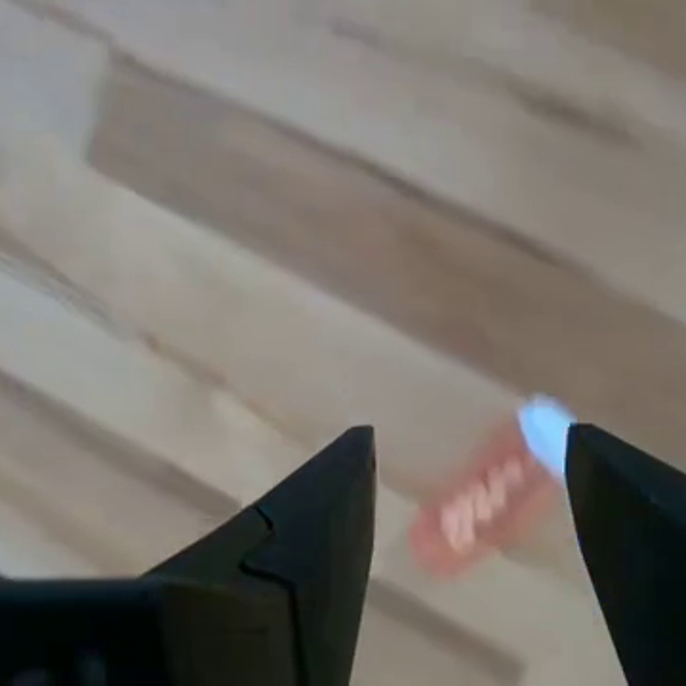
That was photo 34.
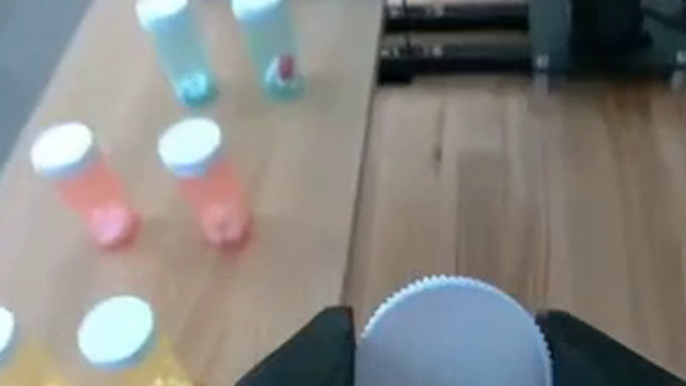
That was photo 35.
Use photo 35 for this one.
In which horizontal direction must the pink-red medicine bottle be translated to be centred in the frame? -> Right
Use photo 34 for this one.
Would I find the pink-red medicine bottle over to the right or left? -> Right
